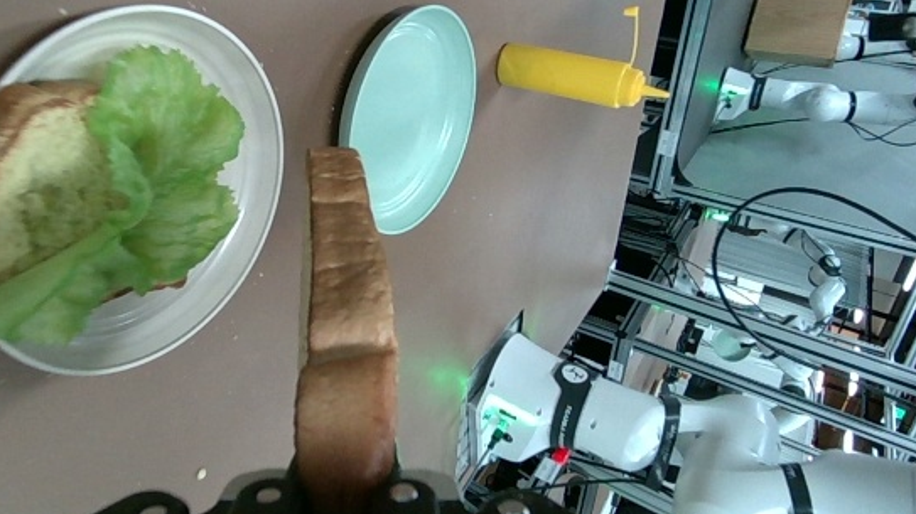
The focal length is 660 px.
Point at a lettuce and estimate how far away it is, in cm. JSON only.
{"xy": [167, 128], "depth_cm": 32.0}
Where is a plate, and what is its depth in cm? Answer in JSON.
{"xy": [410, 100], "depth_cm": 56.7}
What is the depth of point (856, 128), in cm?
234.6
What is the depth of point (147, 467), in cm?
42.9
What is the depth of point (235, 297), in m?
0.46
